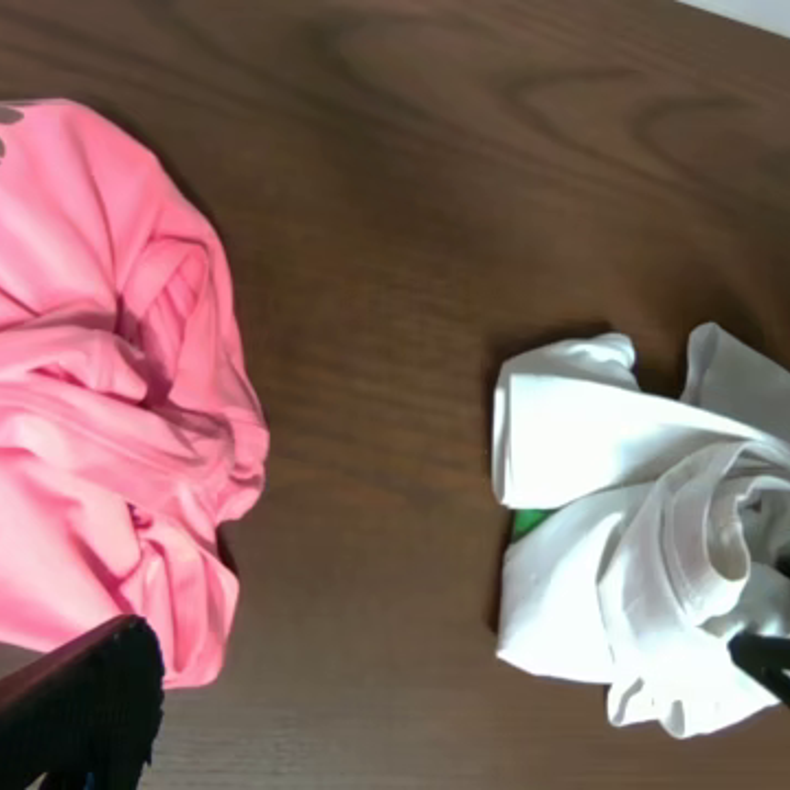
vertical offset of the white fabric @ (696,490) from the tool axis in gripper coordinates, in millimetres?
107 down

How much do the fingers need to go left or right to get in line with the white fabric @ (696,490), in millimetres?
95 right

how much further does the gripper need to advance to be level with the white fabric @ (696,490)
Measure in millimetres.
199

